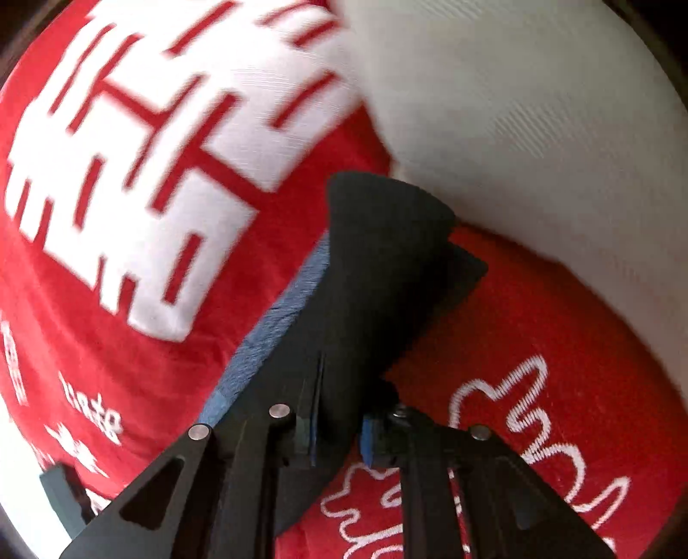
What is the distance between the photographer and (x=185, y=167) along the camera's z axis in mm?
173

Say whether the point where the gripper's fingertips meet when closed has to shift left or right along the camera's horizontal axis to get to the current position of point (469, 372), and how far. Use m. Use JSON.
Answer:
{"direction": "right", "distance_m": 0.072}

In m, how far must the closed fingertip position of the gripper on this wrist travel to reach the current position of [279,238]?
0.146

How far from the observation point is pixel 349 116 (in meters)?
0.190

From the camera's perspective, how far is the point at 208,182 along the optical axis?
7.35 inches

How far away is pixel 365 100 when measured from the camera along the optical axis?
0.185 meters

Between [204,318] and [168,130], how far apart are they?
0.191m

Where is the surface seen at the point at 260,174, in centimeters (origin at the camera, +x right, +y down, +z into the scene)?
(-6.4, -9.8, 19.8)

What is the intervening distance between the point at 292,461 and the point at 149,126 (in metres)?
0.248

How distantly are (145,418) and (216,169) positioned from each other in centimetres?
39.7

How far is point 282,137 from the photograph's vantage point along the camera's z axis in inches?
7.33

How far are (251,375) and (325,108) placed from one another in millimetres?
243

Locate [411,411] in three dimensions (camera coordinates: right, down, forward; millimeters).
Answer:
(24, 39, 77)

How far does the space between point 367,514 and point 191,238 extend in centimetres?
25.8

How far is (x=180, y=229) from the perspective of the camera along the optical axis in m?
0.197

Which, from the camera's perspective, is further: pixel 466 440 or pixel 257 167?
pixel 257 167

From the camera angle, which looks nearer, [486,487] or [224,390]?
[486,487]

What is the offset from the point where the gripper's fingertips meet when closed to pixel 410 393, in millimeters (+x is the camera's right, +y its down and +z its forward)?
(42, 24, 15)

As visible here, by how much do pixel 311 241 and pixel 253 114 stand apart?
0.129m

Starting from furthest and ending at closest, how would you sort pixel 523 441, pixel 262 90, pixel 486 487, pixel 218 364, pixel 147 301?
pixel 218 364 → pixel 147 301 → pixel 262 90 → pixel 523 441 → pixel 486 487

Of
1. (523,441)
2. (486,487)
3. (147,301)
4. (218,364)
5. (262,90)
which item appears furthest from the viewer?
(218,364)

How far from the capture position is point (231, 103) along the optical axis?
15.9 cm

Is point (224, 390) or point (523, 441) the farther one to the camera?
point (224, 390)

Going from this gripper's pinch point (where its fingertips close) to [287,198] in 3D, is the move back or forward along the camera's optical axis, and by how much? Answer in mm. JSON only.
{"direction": "forward", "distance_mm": 88}

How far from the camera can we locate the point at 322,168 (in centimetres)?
20.9

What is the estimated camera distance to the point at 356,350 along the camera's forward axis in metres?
0.089

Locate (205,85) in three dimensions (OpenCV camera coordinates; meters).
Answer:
(-0.106, -0.166, 0.143)
